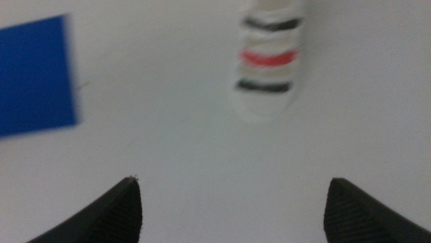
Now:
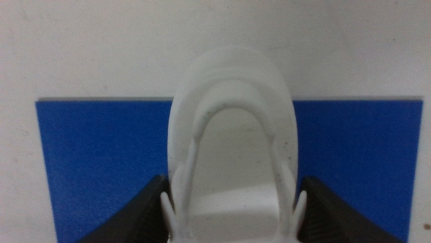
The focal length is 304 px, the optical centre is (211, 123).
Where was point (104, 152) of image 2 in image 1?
out of view
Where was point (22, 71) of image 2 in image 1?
out of view
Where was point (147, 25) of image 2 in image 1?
out of view
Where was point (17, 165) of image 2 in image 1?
out of view
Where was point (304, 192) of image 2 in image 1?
on the gripper
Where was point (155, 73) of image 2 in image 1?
out of view
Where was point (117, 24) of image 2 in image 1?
out of view
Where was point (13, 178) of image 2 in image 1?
out of view
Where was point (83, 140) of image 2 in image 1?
out of view
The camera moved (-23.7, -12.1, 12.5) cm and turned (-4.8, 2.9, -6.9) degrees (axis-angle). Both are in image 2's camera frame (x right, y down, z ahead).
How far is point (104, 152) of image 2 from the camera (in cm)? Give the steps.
Match in image 1: out of view, so can't triangulate
Depth ≈ 16.6 cm
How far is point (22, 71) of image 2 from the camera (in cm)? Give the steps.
Match in image 1: out of view, so can't triangulate
Depth ≈ 16.6 cm
